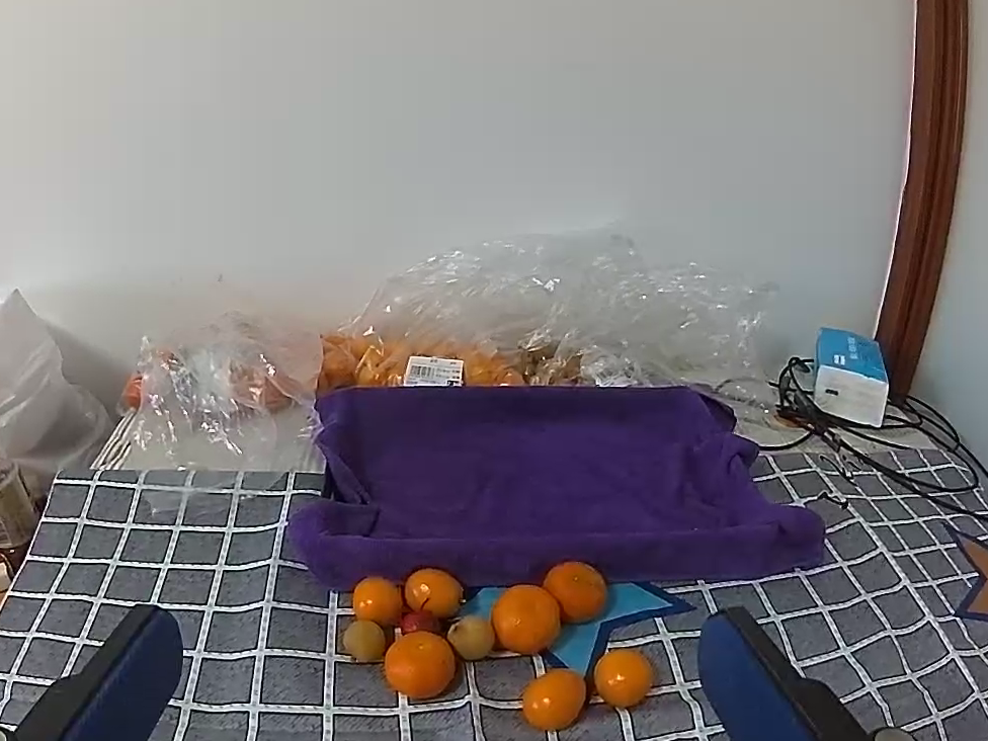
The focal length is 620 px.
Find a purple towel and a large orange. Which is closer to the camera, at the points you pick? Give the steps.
Purple towel: pixel (492, 487), depth ~ 48.9 cm
Large orange: pixel (526, 619), depth ~ 34.6 cm
Comparison: 34.6 < 48.9
Closer: large orange
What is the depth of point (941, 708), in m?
0.274
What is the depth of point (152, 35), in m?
0.513
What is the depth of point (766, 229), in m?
0.649
